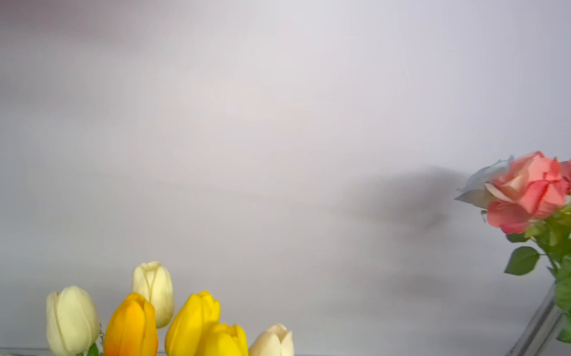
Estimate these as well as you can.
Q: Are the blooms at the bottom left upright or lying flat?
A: They are upright.
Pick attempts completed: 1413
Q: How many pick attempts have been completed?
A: 1413 pick attempts have been completed.
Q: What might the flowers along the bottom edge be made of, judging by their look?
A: They look like artificial flowers, perhaps made of foam or soft plastic.
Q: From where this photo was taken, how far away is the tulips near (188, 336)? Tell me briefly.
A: About 20.7cm from the camera.
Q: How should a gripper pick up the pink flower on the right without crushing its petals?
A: It should grip the stem gently below the bloom.
